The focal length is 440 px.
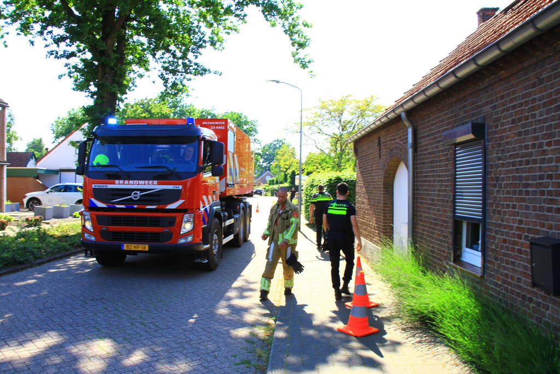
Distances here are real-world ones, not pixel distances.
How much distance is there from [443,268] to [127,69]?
1251cm

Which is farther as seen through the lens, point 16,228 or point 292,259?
point 16,228

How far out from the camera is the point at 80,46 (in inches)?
545

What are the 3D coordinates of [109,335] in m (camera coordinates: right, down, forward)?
(-1.87, 1.63, 4.80)

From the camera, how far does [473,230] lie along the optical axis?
5.65 meters

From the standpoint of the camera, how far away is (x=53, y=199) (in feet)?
85.0

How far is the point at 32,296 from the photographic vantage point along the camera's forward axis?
6.38m

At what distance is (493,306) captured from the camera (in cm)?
406

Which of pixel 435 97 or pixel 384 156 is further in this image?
pixel 384 156

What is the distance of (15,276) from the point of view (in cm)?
780

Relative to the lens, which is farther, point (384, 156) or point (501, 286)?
point (384, 156)

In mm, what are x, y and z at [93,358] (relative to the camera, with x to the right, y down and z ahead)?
(-1764, 1619, 4141)

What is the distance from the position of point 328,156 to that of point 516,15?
2189 cm

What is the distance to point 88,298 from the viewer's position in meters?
6.35

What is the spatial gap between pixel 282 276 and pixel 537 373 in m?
5.87

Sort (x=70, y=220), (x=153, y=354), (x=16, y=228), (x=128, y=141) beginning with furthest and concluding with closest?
(x=70, y=220), (x=16, y=228), (x=128, y=141), (x=153, y=354)

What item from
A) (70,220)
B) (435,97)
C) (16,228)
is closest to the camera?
(435,97)

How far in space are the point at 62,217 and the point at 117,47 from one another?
970 cm

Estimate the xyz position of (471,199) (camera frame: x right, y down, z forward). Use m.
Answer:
(2.31, 0.15, 5.29)

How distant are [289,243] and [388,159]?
3.39 metres

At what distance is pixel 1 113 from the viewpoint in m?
25.4

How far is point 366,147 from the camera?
434 inches

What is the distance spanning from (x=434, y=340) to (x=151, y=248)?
4927 millimetres
